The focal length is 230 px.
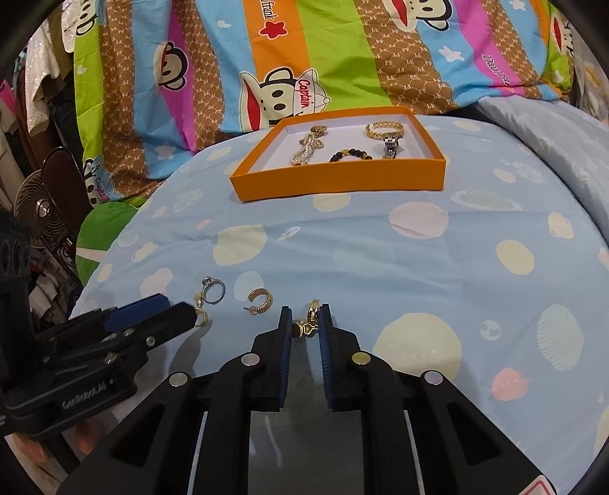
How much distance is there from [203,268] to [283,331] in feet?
0.418

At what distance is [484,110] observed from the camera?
0.294 meters

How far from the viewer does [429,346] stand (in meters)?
0.105

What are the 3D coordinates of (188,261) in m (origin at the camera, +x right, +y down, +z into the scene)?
(-0.111, 0.005, 0.204)

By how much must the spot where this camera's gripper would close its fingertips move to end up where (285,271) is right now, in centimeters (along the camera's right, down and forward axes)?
(-1.6, -2.6, 3.6)

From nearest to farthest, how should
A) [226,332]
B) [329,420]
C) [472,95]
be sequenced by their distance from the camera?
1. [329,420]
2. [226,332]
3. [472,95]

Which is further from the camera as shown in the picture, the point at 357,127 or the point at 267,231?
the point at 357,127

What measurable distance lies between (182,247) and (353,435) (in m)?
0.224

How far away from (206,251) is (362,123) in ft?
0.987

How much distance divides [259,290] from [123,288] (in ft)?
0.599

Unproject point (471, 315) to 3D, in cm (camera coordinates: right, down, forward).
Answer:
(9.4, 3.4, 10.8)

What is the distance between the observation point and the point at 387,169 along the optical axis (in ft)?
0.599

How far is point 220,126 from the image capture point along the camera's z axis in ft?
1.634

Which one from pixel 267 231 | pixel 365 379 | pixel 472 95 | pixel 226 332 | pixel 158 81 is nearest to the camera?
pixel 365 379

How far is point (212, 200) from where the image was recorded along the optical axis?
272mm

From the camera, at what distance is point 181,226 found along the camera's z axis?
252mm

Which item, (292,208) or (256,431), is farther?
(292,208)

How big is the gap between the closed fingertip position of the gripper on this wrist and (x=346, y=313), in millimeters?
23

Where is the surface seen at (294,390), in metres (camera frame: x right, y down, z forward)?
(-0.006, 0.070, 0.109)

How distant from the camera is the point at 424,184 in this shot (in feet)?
0.602

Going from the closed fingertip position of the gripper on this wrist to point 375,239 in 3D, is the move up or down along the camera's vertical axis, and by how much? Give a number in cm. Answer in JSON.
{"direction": "up", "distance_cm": 4.9}

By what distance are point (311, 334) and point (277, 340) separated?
0.042m

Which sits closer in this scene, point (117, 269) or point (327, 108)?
point (117, 269)

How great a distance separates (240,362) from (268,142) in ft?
0.987

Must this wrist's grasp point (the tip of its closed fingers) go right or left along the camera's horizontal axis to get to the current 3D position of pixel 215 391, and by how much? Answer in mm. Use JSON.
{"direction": "left", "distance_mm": 28}

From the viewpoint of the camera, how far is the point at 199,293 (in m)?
0.173

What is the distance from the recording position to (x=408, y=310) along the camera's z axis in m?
0.122
